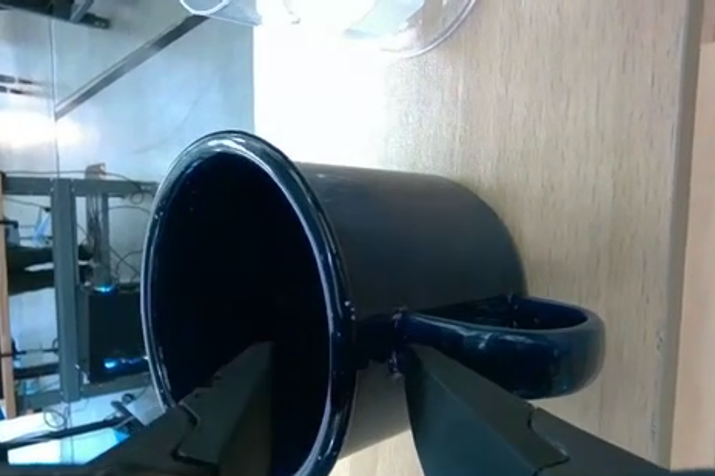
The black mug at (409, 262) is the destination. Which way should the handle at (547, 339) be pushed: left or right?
Left.

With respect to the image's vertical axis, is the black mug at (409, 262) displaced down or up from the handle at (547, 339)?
Up.

